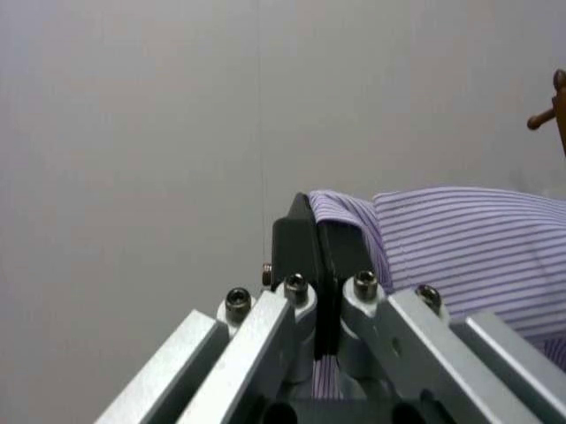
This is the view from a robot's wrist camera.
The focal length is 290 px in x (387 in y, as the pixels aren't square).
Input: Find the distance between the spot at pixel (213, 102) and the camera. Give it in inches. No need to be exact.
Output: About 27 inches
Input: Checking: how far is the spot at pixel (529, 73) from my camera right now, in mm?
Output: About 819 millimetres
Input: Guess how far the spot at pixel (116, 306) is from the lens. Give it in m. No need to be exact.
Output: About 0.57 metres
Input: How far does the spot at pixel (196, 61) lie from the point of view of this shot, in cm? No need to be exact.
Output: About 70 centimetres
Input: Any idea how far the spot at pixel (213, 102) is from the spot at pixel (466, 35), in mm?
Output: About 727 millimetres
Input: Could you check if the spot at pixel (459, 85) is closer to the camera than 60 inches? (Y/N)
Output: Y
